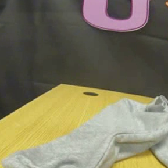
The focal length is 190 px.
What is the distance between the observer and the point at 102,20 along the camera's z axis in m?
0.817

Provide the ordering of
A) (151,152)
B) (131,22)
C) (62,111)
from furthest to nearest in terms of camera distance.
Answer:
(131,22)
(62,111)
(151,152)

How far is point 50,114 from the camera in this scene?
0.439 m

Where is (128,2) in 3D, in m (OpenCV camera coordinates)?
(0.220, -0.449, 0.794)

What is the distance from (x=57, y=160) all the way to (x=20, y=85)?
2.463 feet

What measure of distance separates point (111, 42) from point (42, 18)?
13.43 inches

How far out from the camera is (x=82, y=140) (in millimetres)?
250

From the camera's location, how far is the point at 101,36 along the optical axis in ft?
2.709

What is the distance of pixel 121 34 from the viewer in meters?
0.814

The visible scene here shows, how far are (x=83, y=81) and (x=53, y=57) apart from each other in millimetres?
189

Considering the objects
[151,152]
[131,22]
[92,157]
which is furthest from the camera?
[131,22]

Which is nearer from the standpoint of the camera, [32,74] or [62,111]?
[62,111]

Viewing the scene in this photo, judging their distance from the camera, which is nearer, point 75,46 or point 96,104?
point 96,104

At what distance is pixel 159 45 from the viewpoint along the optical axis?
798 mm

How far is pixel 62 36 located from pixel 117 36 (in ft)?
0.806

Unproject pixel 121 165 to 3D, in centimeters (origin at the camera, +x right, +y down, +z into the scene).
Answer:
(5.9, 13.0, 24.0)

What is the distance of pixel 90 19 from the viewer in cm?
82.1

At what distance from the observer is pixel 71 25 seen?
0.830 m

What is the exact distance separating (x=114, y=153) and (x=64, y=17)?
2.502ft

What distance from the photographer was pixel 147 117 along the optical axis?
0.350 metres

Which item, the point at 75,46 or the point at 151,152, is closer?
the point at 151,152

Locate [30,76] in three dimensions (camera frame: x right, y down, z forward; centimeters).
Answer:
(-25.3, -4.7, 86.7)

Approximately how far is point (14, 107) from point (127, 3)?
811mm
